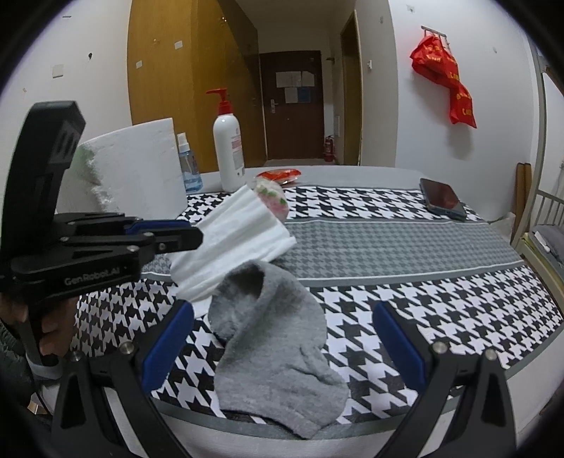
From the camera, how far is the grey sock at (271, 338)? Tell me briefly.
Approximately 13.3 cm.

From the camera, how far is the point at (155, 111)? Tell me briefly.
Approximately 114.4 cm.

From the camera, how far is the point at (269, 408)? Tell me briefly.
Approximately 9.2 cm.

From the camera, how far is the point at (446, 195)? Tell me briefly.
Approximately 31.3 cm.

From the camera, how far is the point at (302, 253)? Tell me briefly.
Approximately 22.4 cm.

